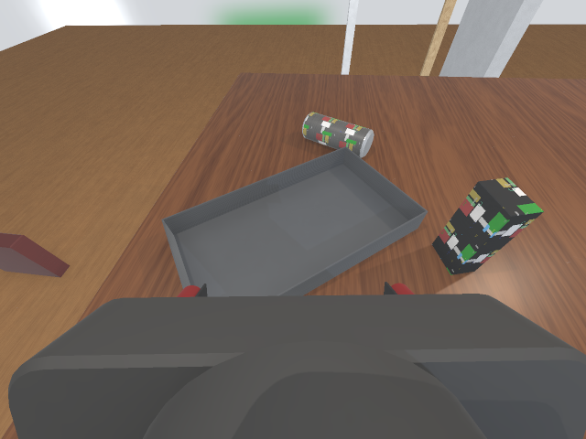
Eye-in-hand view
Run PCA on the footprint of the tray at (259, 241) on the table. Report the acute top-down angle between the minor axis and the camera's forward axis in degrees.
30
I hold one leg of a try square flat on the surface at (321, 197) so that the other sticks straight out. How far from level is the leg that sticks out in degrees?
90
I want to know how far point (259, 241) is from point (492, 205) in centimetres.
27.6
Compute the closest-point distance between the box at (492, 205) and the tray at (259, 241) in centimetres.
3.0
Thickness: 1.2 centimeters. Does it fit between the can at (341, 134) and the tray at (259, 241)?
yes
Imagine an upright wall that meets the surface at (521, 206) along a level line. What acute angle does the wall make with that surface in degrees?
90
